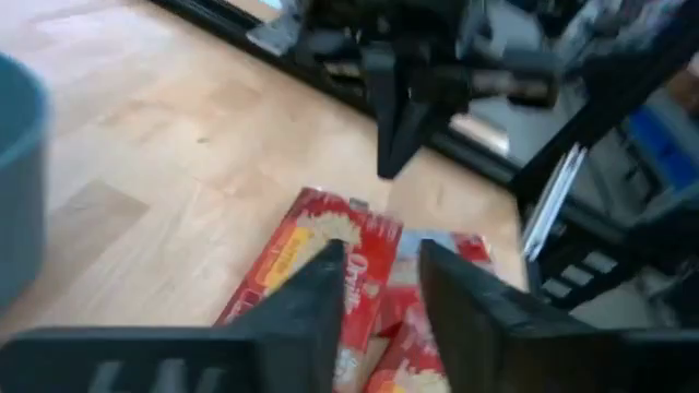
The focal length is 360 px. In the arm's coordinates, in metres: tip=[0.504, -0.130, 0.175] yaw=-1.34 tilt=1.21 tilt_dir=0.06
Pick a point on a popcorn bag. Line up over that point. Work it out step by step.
Popcorn bag: pixel (323, 218)
Spot straight below the gripper: below the picture
Error right in the picture ≈ 0.022 m
Error up in the picture ≈ 0.145 m
Picture right, in the arm's axes = (cos(yaw), sin(yaw)) = (cos(-1.34), sin(-1.34)) = (0.229, -0.973)
Picture up, in the arm's axes = (-sin(yaw), cos(yaw)) = (0.973, 0.229)
Move = error right × picture right + error up × picture up = 0.022 × (0.229, -0.973) + 0.145 × (0.973, 0.229) = (0.146, 0.012) m
Target = tip + move = (0.504, -0.130) + (0.146, 0.012) = (0.650, -0.118) m
Distance to move = √(0.146² + 0.012²) = 0.146 m
Lined up before moving (within 0.02 m)? 0.146 ≥ 0.02, so no
